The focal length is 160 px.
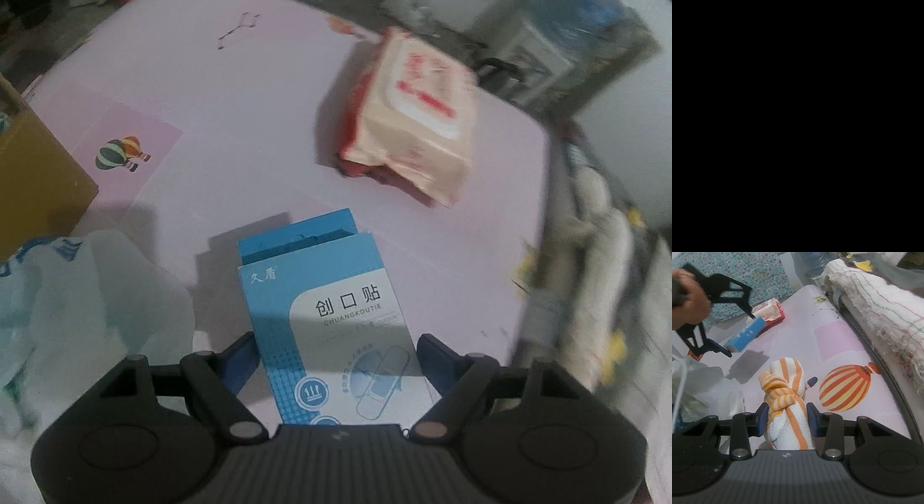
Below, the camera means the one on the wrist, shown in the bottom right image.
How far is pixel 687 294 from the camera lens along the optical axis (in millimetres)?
123

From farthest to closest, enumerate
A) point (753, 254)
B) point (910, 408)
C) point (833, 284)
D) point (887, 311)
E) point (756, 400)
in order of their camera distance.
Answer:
point (753, 254) > point (833, 284) > point (756, 400) > point (887, 311) > point (910, 408)

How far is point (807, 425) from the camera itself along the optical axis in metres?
0.120

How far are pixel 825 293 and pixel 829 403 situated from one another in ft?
1.185

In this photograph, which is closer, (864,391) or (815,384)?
(864,391)

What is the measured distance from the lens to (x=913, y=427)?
0.389 ft

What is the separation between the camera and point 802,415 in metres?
0.122

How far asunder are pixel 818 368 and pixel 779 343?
141mm

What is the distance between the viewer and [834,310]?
0.321 metres

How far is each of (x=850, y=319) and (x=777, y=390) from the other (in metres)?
0.227

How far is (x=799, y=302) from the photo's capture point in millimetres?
459

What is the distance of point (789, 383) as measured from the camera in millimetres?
143

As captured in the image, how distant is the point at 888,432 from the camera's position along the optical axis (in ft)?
0.232

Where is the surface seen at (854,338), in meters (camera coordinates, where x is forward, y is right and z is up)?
(0.232, 0.088, 0.061)

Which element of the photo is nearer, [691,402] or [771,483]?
[771,483]

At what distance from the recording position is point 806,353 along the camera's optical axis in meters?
0.256

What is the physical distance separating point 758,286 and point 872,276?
1.484 meters

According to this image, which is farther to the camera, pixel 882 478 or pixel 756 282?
pixel 756 282

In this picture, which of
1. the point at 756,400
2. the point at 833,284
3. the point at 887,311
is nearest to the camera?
the point at 887,311

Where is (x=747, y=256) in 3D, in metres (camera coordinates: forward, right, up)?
(1.160, -0.478, 1.186)

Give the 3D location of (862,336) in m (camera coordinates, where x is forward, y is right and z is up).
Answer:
(0.230, 0.103, 0.064)

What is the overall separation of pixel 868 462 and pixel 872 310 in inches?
8.06

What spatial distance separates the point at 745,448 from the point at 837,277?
0.365 m
